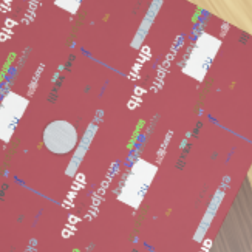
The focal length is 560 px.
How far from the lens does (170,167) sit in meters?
0.384

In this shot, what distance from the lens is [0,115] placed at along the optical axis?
1.230ft

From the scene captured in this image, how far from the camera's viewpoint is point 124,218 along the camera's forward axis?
1.231 feet

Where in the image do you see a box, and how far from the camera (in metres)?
(127,170), 0.380 metres

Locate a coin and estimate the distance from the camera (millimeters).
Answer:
[59, 136], 375 millimeters

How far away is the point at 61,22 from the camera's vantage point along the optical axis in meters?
0.388
